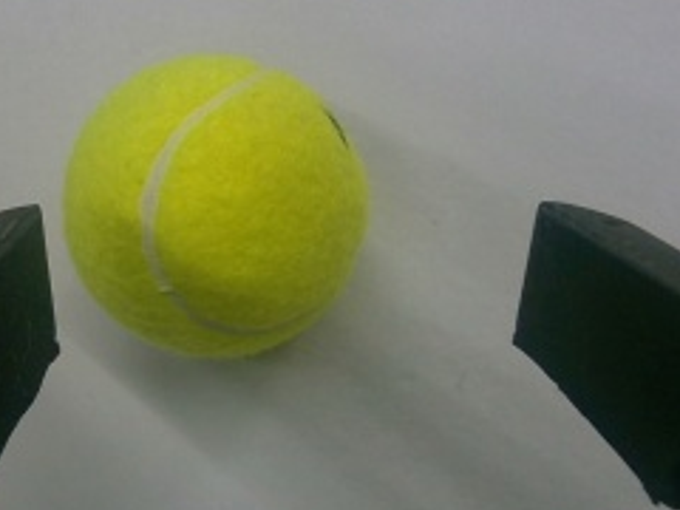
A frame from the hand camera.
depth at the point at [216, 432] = 0.143 m.
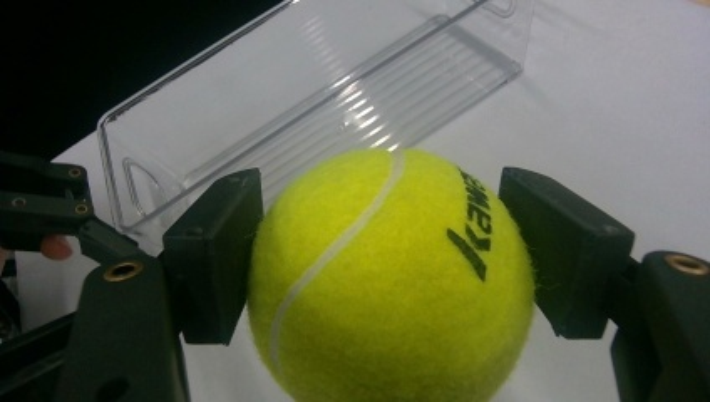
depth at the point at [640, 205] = 0.186 m.
